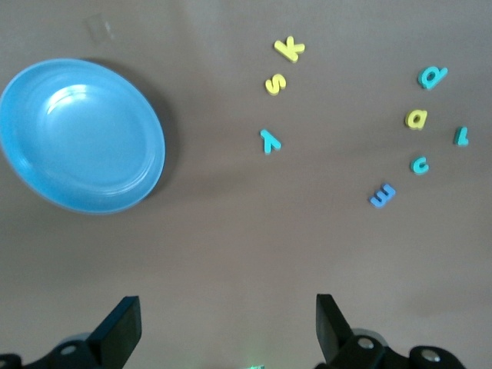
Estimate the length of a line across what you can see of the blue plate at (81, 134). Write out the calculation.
True size: about 19.8 cm
Edges: (83, 60), (83, 211)
Size in the image = 211 - 60 = 151 px
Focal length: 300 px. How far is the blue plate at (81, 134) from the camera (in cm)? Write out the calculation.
Distance = focal length * true size / size in the image = 300 * 19.8 / 151 = 39.3 cm
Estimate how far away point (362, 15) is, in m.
0.353
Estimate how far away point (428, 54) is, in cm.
37.7
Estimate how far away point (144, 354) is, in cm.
57.7
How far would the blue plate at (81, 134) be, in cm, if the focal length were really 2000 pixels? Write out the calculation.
Distance = focal length * true size / size in the image = 2000 * 19.8 / 151 = 262.3 cm
